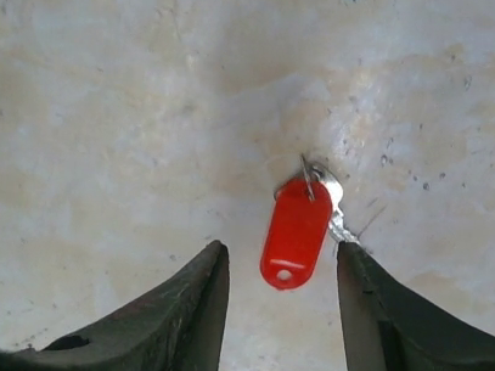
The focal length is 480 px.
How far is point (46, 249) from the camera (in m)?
0.186
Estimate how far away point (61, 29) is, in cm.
15.9
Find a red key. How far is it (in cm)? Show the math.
Position in the image: (299, 220)
Opposite edges: (268, 228), (323, 241)
Size in the image = √((323 - 268)² + (241 - 228)²) = 57 px
Real size ≈ 2.2 cm
Distance = focal length · real size / size in the image = 480 · 2.2 / 57 = 18.5 cm
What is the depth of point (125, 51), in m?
0.163
